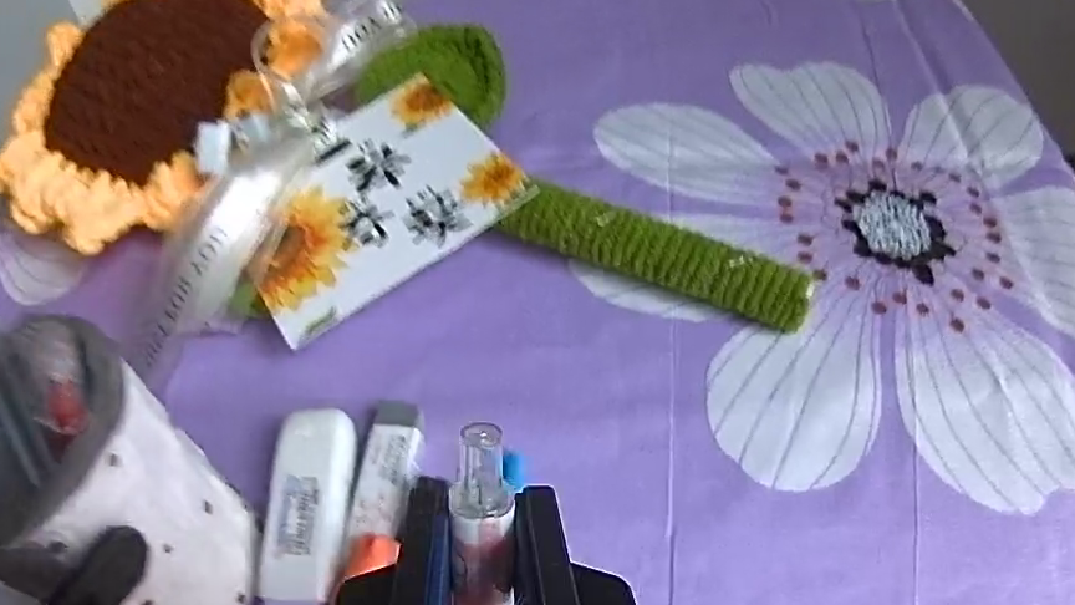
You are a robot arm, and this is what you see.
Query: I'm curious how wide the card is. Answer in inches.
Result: 3.9 inches
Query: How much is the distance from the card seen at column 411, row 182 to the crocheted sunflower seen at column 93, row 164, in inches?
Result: 6.4 inches
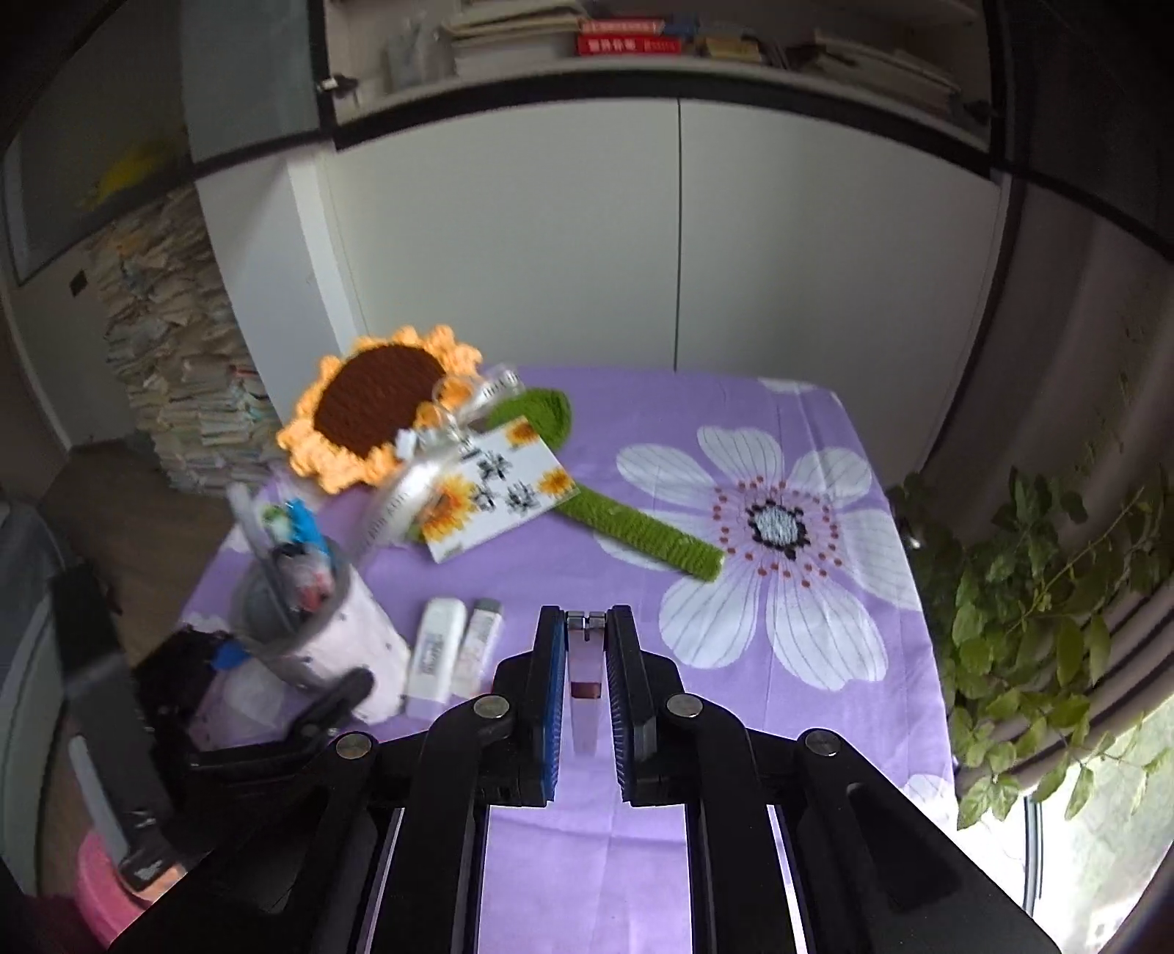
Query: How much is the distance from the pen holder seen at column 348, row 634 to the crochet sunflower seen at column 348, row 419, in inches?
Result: 8.8 inches
